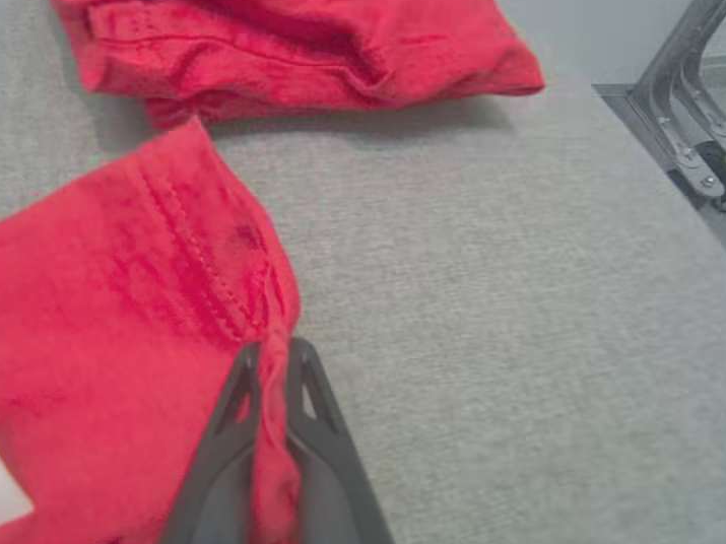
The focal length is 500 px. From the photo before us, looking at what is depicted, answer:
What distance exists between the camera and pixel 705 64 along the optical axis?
2.747ft

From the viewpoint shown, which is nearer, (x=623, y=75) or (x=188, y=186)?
(x=188, y=186)

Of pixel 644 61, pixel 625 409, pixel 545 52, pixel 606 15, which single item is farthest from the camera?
pixel 644 61

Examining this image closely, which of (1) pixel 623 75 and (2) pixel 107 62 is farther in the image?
(1) pixel 623 75

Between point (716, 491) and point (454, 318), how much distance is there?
0.081 m

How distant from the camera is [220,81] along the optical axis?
0.490 feet

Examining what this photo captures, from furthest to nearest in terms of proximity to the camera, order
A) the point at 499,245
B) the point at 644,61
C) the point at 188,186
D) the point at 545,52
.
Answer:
1. the point at 644,61
2. the point at 545,52
3. the point at 499,245
4. the point at 188,186

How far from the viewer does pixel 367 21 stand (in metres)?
0.160

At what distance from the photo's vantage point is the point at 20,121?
0.156 metres

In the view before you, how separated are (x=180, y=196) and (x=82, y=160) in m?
0.055

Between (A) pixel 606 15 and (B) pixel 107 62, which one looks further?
(A) pixel 606 15

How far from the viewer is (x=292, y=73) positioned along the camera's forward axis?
0.539 ft

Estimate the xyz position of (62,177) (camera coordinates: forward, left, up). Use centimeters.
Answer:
(14.5, 9.4, 3.1)

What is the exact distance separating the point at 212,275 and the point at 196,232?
1.2cm

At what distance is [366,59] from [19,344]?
12.9cm

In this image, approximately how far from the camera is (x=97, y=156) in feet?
0.503

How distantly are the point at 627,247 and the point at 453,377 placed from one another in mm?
90

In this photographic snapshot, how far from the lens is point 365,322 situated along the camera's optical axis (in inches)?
5.65

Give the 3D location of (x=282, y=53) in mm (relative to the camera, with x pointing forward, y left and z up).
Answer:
(163, 26, 70)

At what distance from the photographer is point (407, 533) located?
0.378 ft

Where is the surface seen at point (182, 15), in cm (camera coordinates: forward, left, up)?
(14.6, 5.3, 7.6)

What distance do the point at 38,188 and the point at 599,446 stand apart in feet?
0.582

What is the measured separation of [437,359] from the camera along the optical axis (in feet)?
0.469
